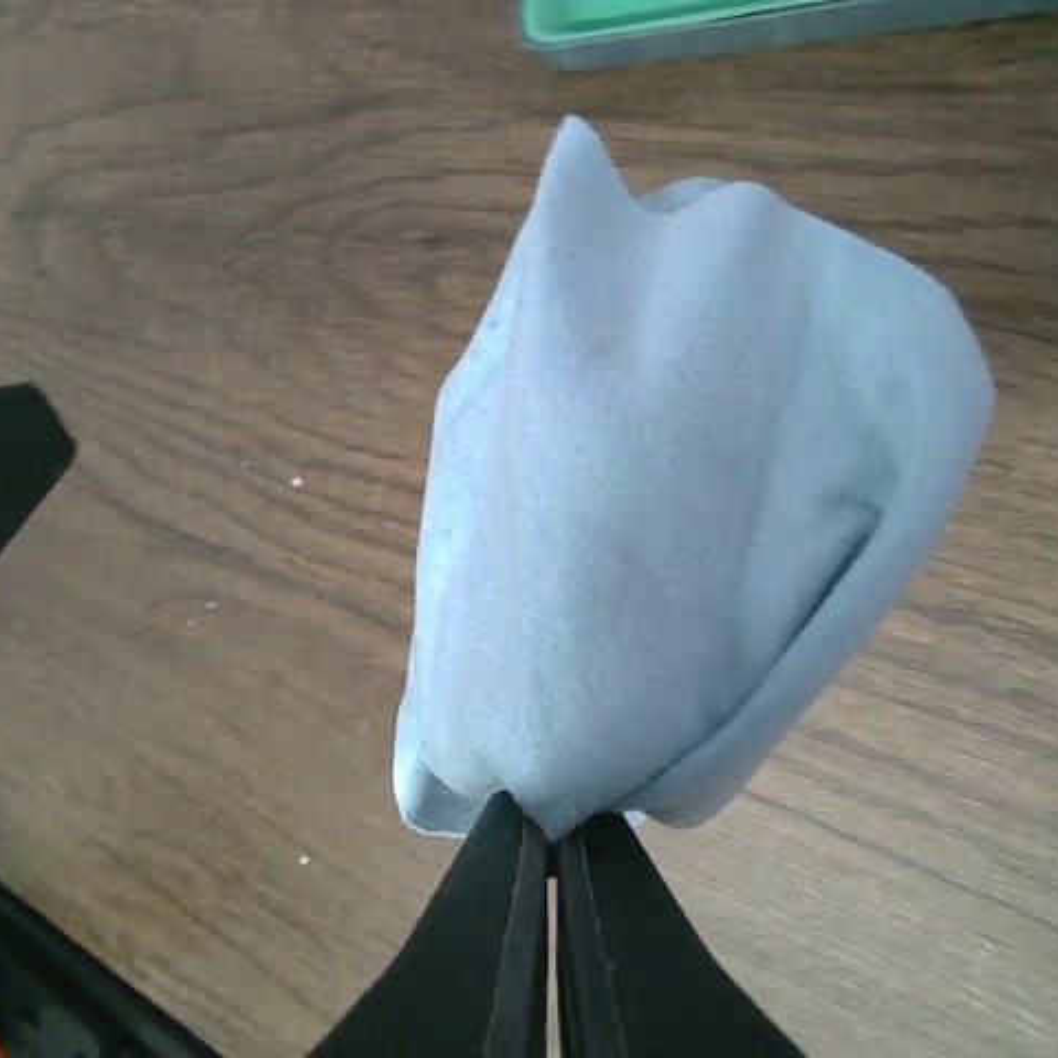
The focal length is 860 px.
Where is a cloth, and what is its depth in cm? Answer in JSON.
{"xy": [713, 408], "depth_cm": 8.3}
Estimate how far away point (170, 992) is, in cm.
32.7
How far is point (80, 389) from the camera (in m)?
0.336
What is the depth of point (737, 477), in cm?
8.3
